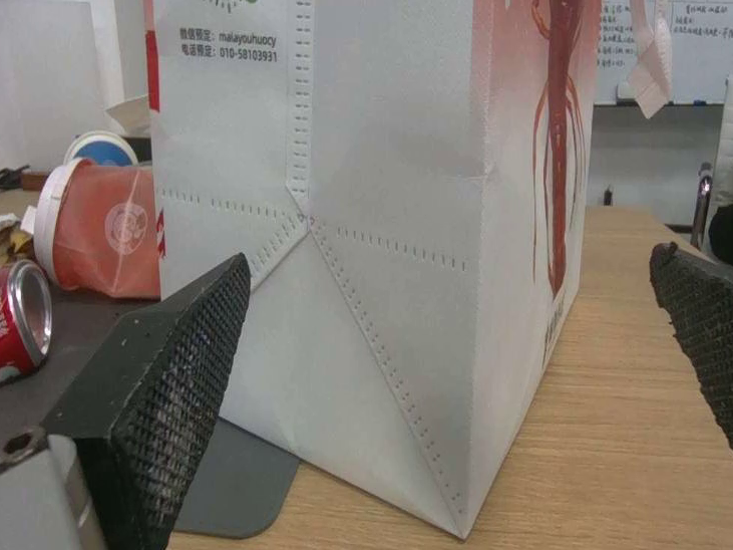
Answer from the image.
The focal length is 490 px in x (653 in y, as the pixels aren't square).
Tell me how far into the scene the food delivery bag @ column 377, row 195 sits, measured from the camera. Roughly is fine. roughly 20 centimetres
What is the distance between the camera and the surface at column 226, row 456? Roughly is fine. roughly 25 centimetres
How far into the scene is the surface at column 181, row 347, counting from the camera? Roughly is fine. roughly 9 centimetres
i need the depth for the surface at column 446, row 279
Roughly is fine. roughly 19 centimetres
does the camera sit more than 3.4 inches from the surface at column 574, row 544 yes
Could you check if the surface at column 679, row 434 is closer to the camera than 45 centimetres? yes
